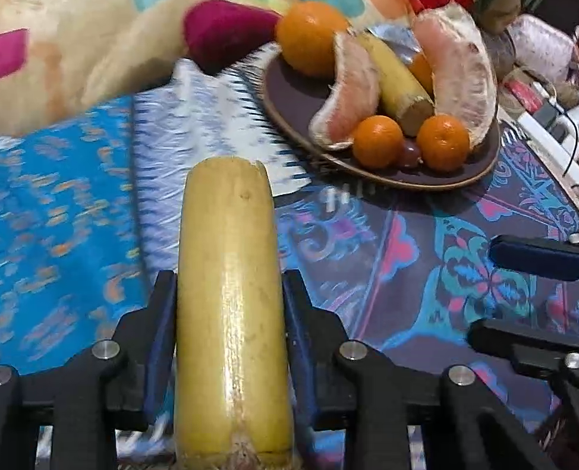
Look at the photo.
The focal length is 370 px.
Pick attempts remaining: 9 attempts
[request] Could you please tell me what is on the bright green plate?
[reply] The plate is dark brown, not green; it holds colourful fruit-like pieces.
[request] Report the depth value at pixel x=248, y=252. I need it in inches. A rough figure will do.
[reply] It's 4 in away.
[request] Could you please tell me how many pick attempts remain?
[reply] 9 attempts
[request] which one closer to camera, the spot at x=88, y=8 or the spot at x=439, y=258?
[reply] That's the spot at x=439, y=258.
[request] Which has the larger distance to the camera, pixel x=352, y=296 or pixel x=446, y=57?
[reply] Pixel x=446, y=57 is further.
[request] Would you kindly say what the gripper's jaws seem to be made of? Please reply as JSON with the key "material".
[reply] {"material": "black plastic"}
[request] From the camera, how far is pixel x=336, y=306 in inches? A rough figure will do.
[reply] Looks like 7 in.
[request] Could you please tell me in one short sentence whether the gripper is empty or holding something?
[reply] The gripper is holding something between its jaws.
